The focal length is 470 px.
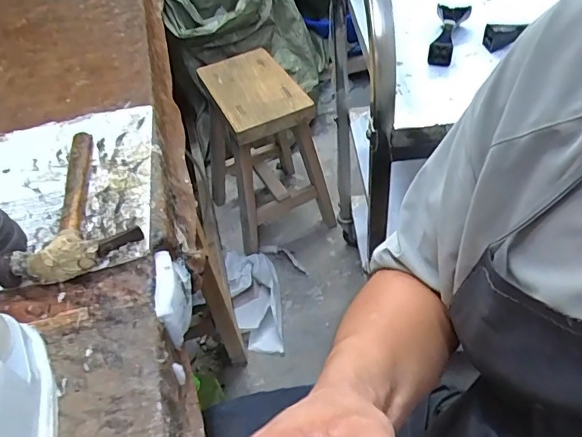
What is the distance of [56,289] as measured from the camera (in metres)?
0.483

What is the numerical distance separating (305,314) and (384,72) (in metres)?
0.822

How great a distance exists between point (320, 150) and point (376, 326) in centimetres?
132.0

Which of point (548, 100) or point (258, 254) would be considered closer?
point (548, 100)

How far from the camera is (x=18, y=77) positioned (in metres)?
0.827

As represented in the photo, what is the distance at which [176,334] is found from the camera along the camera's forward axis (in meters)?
0.496

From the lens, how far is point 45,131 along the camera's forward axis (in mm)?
694

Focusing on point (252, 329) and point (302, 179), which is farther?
point (302, 179)

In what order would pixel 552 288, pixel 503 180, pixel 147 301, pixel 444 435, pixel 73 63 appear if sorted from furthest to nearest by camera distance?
1. pixel 73 63
2. pixel 147 301
3. pixel 444 435
4. pixel 503 180
5. pixel 552 288

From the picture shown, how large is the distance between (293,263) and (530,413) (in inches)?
42.84

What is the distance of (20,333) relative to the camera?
16.50 inches

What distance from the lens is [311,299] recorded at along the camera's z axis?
125.1 centimetres

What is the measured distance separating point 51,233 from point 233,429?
0.313 meters

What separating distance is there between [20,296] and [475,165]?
17.73 inches

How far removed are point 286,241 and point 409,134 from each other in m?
0.866

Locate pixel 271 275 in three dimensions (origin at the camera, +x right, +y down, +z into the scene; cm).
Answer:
(-5.2, 15.5, 129.0)

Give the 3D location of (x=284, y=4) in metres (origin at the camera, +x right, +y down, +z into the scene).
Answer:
(-0.019, -0.622, 1.376)

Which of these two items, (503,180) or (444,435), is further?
(444,435)

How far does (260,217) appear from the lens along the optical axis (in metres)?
1.336

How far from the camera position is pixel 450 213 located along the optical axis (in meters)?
0.319

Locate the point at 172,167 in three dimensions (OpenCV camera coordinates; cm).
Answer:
(-17.1, -7.4, 68.5)

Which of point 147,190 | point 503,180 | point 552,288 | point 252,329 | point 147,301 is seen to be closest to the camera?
point 552,288

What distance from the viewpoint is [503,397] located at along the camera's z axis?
0.268 m
